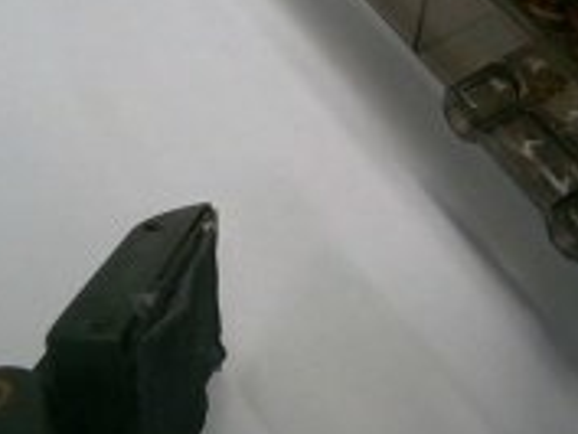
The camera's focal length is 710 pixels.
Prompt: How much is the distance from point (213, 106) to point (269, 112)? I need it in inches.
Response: Roughly 0.4in.

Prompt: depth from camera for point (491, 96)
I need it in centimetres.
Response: It's 9.3cm away.

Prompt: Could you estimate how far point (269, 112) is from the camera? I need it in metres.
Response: 0.138m.

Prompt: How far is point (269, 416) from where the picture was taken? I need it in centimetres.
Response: Its depth is about 11.2cm.

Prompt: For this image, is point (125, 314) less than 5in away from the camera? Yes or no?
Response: Yes

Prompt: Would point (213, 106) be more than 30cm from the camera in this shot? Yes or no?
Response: No

